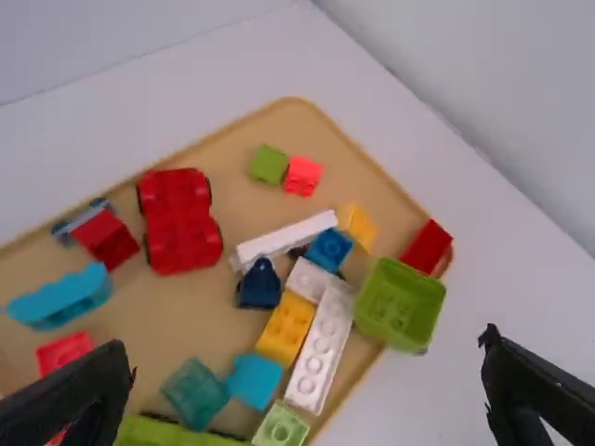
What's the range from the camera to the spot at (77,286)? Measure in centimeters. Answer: 25.3 centimeters
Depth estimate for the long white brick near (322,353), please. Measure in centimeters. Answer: 29.5 centimeters
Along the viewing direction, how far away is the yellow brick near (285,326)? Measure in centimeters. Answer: 29.5 centimeters
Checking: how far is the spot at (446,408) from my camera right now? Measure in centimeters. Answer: 32.6 centimeters
